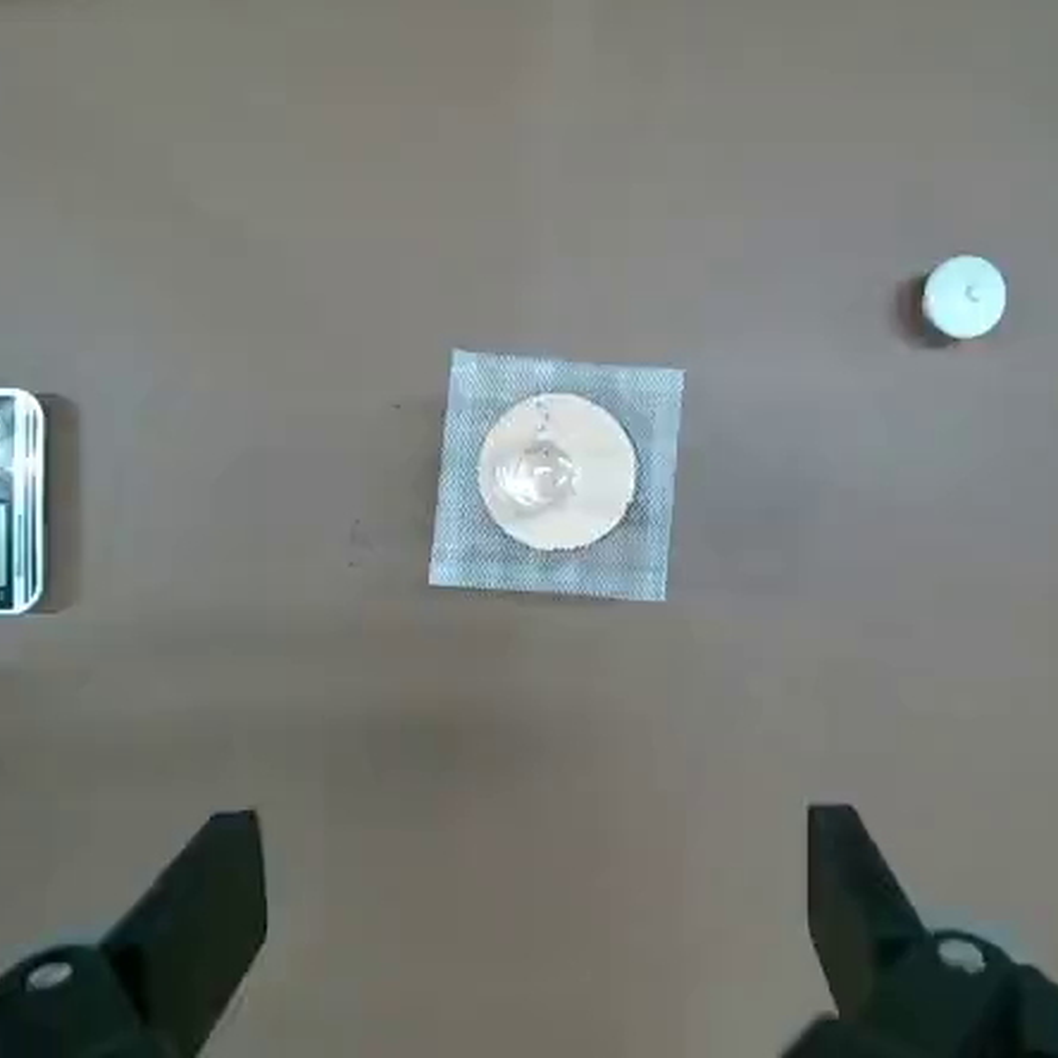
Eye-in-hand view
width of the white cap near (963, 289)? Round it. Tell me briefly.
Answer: 5 cm, roughly.
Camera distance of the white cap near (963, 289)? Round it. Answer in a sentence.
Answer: I'd say 58 cm.
